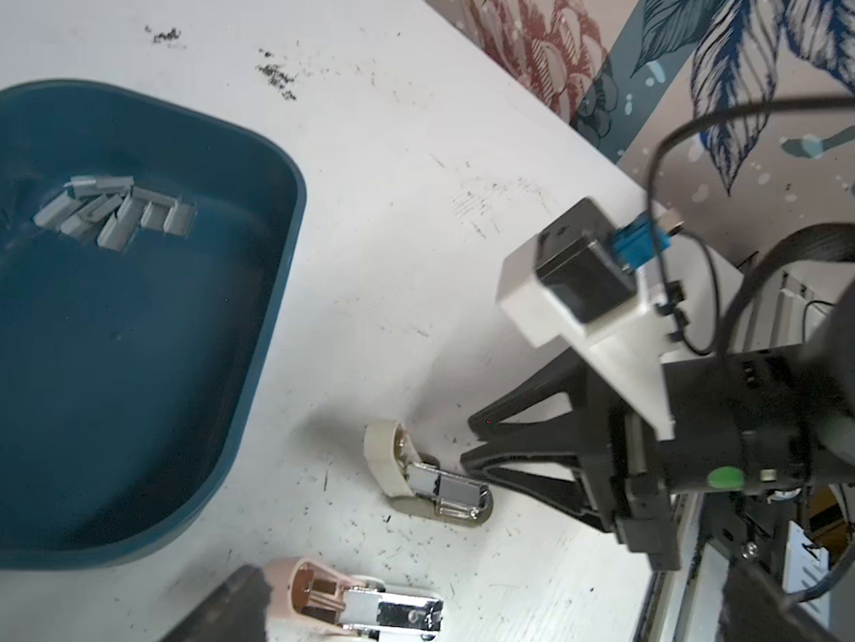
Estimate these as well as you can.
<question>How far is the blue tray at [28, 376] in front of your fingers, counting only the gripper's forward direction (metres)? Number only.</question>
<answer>0.154</answer>
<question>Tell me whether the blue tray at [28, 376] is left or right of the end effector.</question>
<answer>left</answer>
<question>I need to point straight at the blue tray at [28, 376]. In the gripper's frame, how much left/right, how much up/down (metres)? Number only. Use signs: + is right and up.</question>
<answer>-0.238, -0.057</answer>
